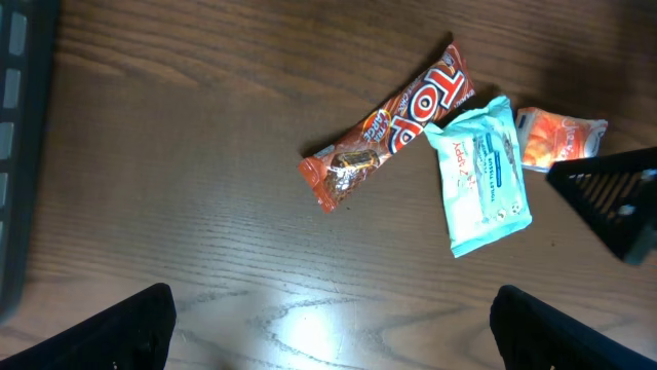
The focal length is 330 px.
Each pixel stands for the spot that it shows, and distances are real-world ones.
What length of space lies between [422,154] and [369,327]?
0.178 m

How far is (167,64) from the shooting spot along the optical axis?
28.0 cm

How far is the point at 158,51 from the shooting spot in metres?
0.277

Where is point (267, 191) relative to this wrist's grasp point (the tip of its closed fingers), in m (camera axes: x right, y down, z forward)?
(-0.057, -0.028, 0.208)

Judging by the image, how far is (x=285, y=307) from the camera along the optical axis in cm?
32.0

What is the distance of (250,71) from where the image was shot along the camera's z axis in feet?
0.941

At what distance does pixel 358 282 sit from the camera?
32.3 cm

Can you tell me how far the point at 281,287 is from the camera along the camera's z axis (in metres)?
0.317

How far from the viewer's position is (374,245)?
320mm

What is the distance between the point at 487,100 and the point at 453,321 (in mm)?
222

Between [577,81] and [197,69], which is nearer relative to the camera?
[197,69]

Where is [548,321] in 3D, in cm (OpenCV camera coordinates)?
(4.7, 2.9, 7.1)

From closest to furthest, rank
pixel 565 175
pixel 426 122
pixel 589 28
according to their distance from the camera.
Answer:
pixel 565 175 < pixel 426 122 < pixel 589 28

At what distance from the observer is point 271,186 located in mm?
302

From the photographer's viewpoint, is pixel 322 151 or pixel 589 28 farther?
pixel 589 28

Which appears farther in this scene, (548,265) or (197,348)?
(548,265)

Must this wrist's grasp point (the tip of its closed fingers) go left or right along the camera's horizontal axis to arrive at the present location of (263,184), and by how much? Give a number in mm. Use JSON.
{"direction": "left", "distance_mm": 60}

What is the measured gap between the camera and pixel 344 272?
0.321m

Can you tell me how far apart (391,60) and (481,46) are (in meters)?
0.086

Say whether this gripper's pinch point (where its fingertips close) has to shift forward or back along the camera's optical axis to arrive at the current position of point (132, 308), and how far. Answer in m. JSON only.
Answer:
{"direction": "back", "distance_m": 0.018}

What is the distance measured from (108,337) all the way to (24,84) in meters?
0.261

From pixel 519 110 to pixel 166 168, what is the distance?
325mm

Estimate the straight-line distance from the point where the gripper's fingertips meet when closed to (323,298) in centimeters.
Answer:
23.9

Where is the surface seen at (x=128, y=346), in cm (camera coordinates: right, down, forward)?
(-4.7, 3.7, 7.7)

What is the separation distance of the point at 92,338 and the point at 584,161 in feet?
0.857

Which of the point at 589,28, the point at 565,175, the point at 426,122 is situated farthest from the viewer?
the point at 589,28

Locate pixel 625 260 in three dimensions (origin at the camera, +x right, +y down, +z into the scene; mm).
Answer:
(154, 39, 172)
